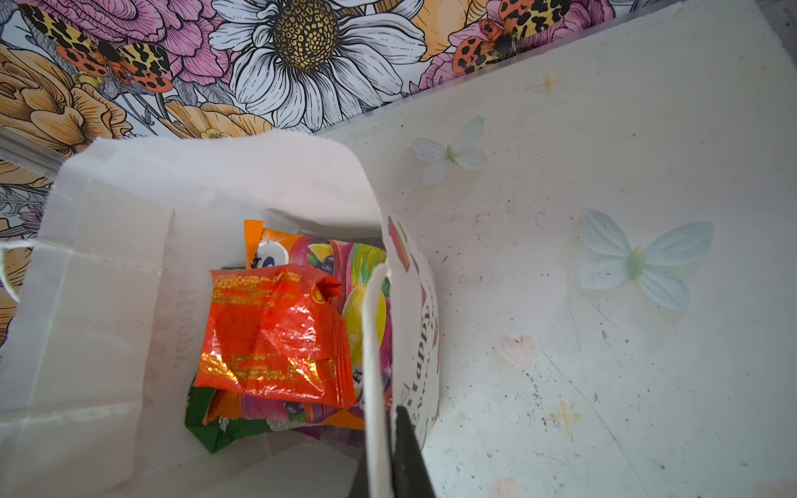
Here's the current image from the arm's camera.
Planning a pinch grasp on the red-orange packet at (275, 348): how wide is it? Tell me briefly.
Looks like 3 inches.
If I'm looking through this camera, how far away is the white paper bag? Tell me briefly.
The camera is 7 inches from the white paper bag.
